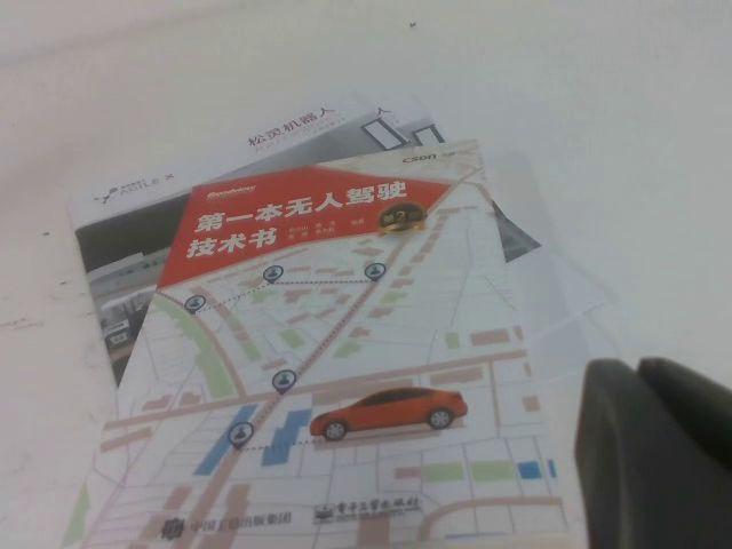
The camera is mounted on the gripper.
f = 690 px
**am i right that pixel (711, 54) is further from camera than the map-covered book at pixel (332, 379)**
yes

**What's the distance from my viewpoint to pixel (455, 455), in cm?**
24.7 cm

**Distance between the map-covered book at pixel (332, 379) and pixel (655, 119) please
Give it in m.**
0.264 m

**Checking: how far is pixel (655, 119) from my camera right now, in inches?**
16.3 in

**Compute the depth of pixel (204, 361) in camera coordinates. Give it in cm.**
31.2 cm

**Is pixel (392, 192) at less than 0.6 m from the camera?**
yes

